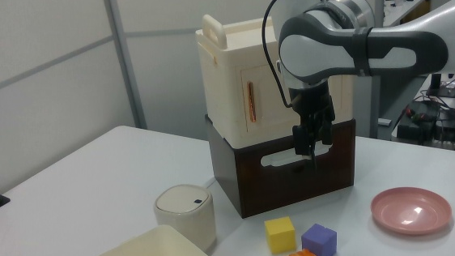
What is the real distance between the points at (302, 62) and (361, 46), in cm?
9.6
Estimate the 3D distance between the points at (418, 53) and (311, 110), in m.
0.299
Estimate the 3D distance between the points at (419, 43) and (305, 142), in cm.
32.6
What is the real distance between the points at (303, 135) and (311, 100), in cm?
6.7
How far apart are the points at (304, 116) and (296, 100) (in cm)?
3.3
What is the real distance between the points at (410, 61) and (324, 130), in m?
0.381
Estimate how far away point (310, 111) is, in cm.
93.1
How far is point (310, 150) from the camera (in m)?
0.959
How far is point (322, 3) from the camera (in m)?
0.803
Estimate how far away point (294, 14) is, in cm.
82.6
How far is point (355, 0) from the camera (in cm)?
79.4
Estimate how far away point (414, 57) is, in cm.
66.3
